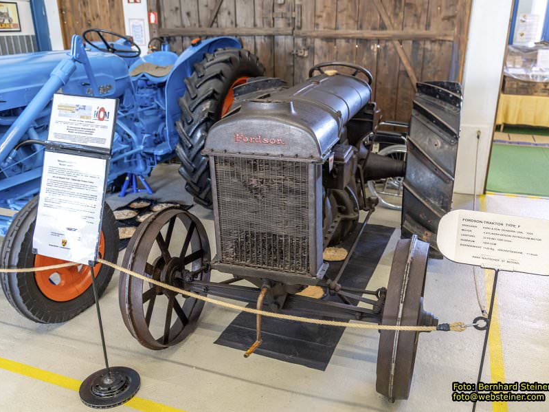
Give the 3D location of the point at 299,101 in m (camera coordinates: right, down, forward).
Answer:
(0.13, -0.54, 2.64)

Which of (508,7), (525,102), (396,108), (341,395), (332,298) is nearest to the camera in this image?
(341,395)

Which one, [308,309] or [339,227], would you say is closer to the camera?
[308,309]

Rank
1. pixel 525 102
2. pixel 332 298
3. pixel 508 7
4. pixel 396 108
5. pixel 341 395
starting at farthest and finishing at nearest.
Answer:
pixel 525 102
pixel 396 108
pixel 508 7
pixel 332 298
pixel 341 395

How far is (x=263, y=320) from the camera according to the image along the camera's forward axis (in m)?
3.01

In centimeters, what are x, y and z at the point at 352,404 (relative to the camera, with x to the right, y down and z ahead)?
(36, 91, 236)

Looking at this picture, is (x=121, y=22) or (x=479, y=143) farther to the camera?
(x=121, y=22)

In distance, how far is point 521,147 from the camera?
6.83 metres

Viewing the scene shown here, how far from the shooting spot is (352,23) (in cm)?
524

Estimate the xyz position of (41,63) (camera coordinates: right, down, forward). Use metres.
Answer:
(-1.63, -1.00, 3.61)

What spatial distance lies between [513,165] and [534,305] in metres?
3.30

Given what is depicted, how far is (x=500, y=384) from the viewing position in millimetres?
2256

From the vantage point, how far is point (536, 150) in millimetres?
6653

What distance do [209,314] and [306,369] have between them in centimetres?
79

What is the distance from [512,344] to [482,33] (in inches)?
120

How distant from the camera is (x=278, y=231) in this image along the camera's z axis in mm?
2402

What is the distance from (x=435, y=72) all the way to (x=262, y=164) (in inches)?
135

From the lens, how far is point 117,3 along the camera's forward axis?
6.16 m

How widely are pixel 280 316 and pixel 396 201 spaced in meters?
2.97

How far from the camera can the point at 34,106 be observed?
10.6 ft

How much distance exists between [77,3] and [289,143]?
5.38 m

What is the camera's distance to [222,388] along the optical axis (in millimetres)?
2483
